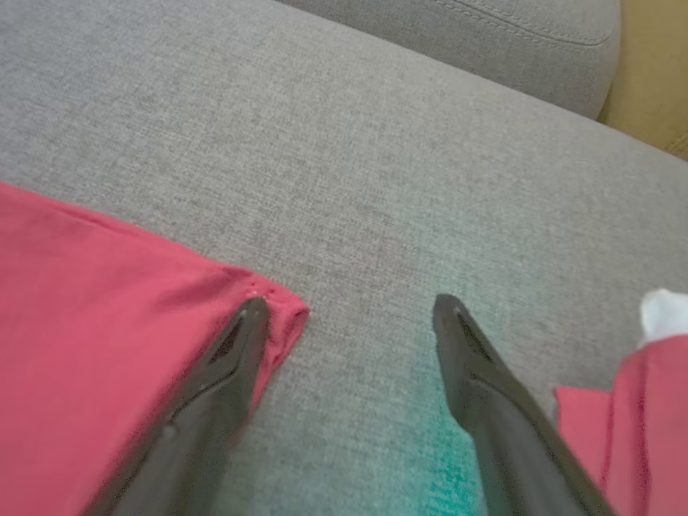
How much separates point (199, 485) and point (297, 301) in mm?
48

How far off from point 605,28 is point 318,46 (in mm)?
266

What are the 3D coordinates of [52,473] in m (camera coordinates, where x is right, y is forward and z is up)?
(-0.057, 0.076, -0.042)

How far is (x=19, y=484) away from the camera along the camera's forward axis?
2.87 inches

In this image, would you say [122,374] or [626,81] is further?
[626,81]

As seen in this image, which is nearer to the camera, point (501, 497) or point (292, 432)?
point (501, 497)

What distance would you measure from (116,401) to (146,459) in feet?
0.096

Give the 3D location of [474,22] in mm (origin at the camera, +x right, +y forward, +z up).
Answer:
(90, 288, 162)

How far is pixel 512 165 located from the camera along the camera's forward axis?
15.8cm

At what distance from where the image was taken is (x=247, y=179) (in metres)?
0.123

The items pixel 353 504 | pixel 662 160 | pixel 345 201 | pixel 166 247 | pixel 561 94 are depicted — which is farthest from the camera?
pixel 561 94

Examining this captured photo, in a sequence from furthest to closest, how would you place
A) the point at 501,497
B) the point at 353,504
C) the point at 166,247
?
the point at 166,247 → the point at 353,504 → the point at 501,497

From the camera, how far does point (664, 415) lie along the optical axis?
80mm

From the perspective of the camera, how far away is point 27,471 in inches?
2.94

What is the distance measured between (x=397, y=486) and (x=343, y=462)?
0.043 ft

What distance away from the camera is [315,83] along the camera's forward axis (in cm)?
15.6

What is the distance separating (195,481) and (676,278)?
169mm

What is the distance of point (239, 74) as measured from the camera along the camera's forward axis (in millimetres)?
149

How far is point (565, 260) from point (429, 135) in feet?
0.215

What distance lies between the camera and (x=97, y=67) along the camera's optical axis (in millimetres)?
134

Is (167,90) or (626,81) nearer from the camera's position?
(167,90)

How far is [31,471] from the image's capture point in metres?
0.075

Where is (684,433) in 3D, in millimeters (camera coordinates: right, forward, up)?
(67, 78, -35)
